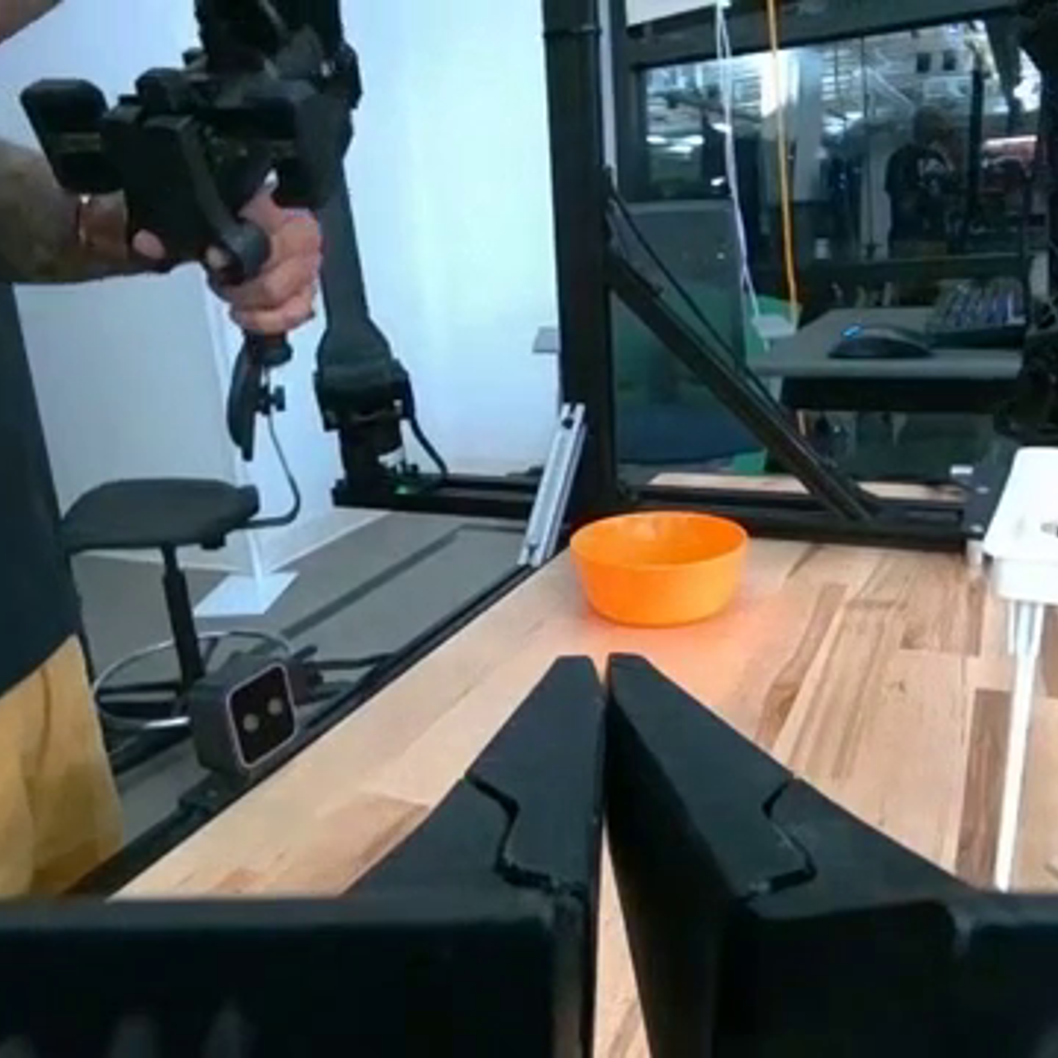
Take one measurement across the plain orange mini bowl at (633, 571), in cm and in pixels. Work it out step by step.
True span ≈ 10.8 cm
Edges: (577, 568), (742, 568)
Span in the image = 742 - 577 = 165 px
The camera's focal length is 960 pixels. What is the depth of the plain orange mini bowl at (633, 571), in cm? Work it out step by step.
Distance = focal length × true span / span in the image = 960 × 10.8 / 165 = 62.8 cm
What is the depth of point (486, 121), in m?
3.042
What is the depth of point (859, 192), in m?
3.279
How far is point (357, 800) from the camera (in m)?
0.455
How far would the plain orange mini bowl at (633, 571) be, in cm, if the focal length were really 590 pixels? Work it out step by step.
Distance = focal length × true span / span in the image = 590 × 10.8 / 165 = 38.6 cm
